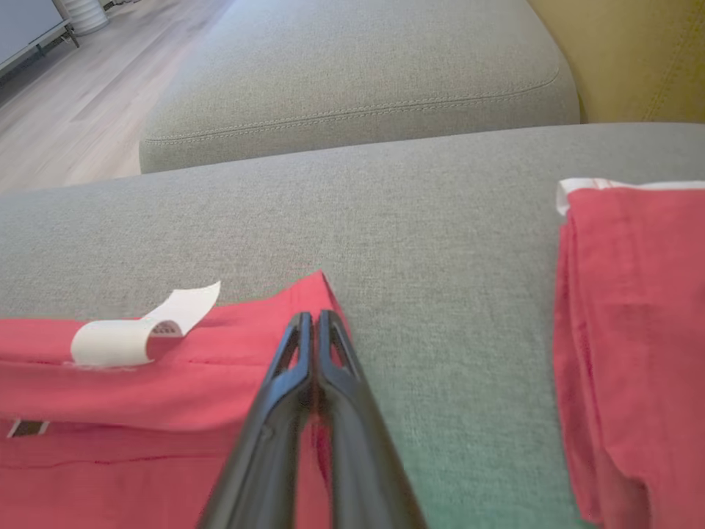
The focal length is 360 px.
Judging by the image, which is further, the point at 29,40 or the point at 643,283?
the point at 29,40

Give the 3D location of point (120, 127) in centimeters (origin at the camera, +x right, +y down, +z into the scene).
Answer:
(-87.1, -52.0, 130.1)

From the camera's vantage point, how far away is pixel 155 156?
0.448 m

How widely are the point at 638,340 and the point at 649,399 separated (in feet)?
0.058

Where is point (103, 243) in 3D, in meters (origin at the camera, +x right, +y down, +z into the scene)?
(-0.174, -0.015, 0.235)

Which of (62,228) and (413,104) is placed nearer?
(62,228)

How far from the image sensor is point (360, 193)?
24.4cm

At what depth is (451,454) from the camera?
13.0 centimetres

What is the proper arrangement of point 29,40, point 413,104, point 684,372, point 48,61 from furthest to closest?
point 48,61, point 29,40, point 413,104, point 684,372

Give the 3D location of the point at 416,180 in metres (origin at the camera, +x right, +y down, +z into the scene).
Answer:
(0.041, -0.055, 0.248)

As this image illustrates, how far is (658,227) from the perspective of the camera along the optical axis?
0.441 feet

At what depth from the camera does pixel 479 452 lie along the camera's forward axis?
13.0 centimetres

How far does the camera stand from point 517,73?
0.403 m

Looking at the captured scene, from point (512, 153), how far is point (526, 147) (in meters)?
0.014

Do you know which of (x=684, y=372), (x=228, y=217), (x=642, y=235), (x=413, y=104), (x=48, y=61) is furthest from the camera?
(x=48, y=61)

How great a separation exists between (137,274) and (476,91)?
0.367 metres

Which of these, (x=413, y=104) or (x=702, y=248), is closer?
(x=702, y=248)

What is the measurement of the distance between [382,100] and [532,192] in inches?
9.22

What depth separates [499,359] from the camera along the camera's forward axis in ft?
0.501

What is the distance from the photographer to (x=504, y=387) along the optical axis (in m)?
0.145

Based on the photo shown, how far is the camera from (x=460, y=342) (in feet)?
0.524

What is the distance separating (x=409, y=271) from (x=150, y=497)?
0.149 meters

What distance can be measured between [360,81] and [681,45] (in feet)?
0.920
